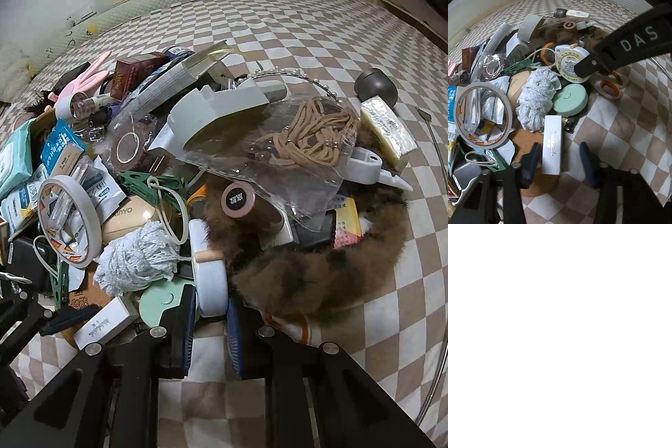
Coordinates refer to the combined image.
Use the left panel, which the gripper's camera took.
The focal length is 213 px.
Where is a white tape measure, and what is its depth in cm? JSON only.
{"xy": [211, 276], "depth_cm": 10.1}
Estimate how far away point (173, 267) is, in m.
0.14
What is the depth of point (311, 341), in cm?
13.0
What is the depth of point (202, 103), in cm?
9.0
